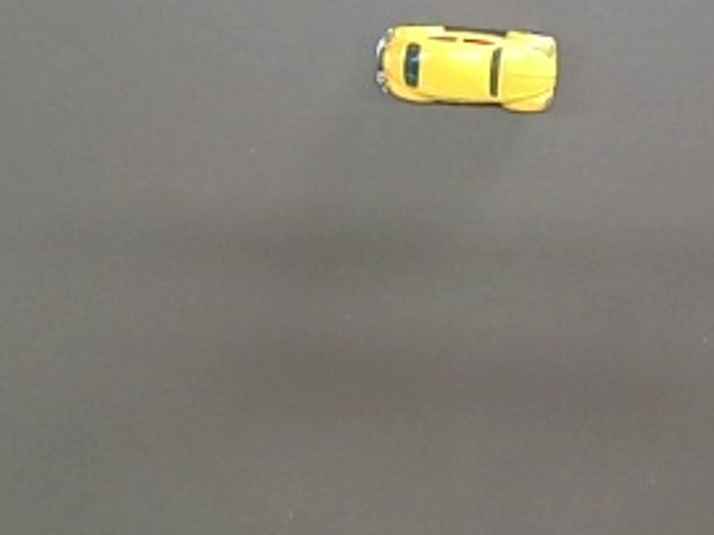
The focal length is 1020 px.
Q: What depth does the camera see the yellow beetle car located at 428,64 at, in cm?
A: 60.7 centimeters.
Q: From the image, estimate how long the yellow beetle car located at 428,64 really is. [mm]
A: 107 millimeters.
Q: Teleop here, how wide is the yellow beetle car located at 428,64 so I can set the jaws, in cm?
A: 4.4 centimeters.
